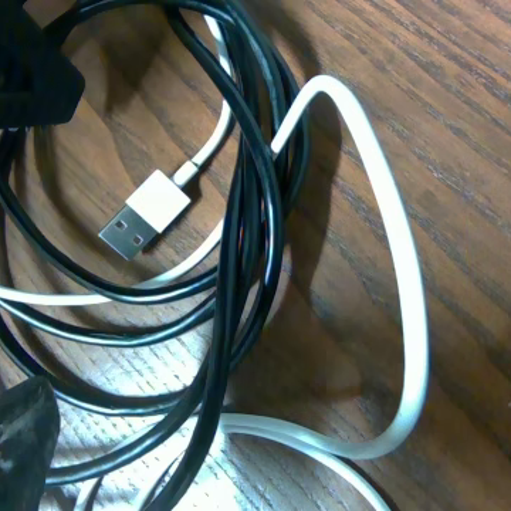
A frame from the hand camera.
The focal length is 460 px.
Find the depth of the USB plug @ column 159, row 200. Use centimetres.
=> 13.9
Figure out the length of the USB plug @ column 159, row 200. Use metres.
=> 0.027
